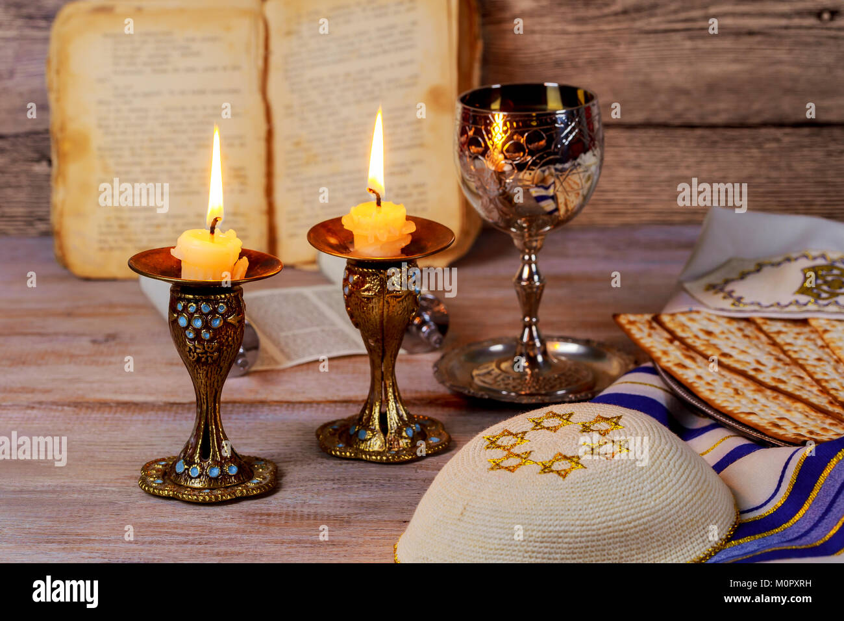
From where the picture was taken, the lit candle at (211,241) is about 26.8in away.
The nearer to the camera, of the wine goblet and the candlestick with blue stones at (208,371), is the candlestick with blue stones.
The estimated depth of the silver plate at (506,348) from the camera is 35.7in.
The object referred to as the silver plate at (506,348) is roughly 4.7in long.
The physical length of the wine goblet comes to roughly 7.1in.
